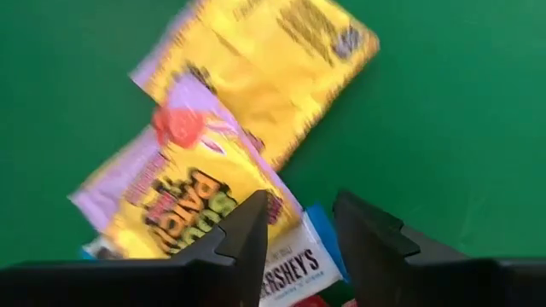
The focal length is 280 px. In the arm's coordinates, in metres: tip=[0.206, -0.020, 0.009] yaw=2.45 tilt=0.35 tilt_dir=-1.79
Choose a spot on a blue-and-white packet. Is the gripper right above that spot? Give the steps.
Blue-and-white packet: at (294, 264)
Spot straight below the gripper: (306, 197)
Error right in the picture ~ -0.005 m
Error up in the picture ~ -0.026 m
Picture right, in the arm's axes = (cos(yaw), sin(yaw)) = (cos(2.45), sin(2.45)) = (-0.770, 0.638)
Picture up, in the arm's axes = (-sin(yaw), cos(yaw)) = (-0.638, -0.770)
Move = error right * picture right + error up * picture up = -0.005 * (-0.770, 0.638) + (-0.026) * (-0.638, -0.770) = (0.020, 0.017) m
Goal = tip + move = (0.206, -0.020) + (0.020, 0.017) = (0.226, -0.003) m
Distance to move = sqrt(0.020**2 + 0.017**2) = 0.026 m
Lined up (within 0.02 m)? 0.026 >= 0.02, so no
